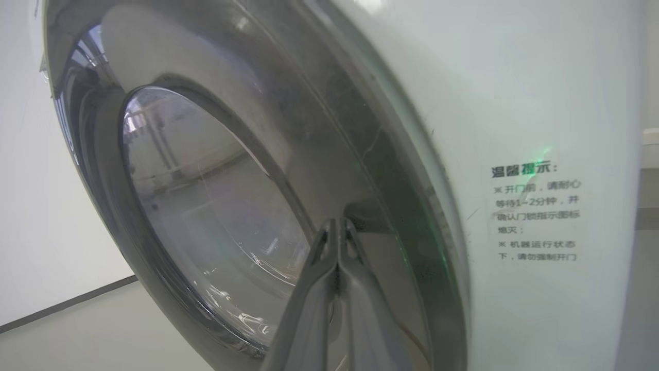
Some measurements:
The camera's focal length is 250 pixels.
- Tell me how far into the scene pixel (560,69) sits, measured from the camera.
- 6 cm
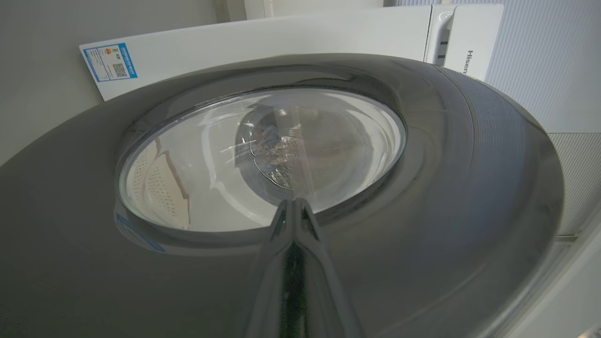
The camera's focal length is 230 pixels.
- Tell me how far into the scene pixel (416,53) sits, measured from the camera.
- 37 cm
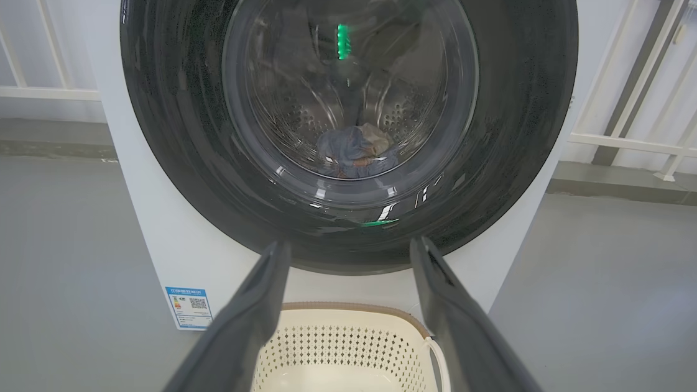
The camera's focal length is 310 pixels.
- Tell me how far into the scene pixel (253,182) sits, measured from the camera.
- 39 cm
